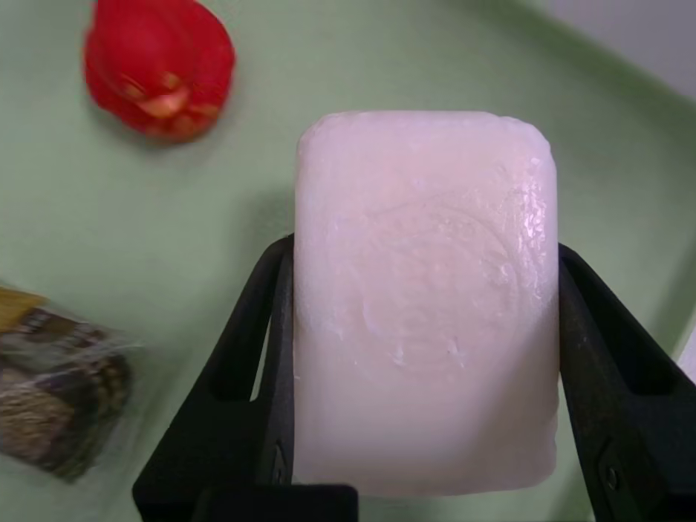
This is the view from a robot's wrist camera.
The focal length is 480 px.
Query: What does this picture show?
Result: It shows a black two-fingered gripper holding a pale soap-like block above a green surface, with a red object and a wrapped packet nearby.
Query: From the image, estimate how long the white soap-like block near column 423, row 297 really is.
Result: Around 90 millimetres.
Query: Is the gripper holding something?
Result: Yes, it is holding something between its fingers.
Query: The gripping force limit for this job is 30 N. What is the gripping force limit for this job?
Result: The gripping force limit is 30 N.
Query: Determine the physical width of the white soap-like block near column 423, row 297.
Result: Around 62 millimetres.
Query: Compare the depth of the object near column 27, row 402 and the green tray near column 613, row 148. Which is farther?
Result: The green tray.
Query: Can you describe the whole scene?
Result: A black gripper holds a pale, rounded rectangular block that looks like a bar of soap over a light green surface. A shiny red object is at the upper left, and a clear-wrapped packet with brown and gold colours is at the left edge.
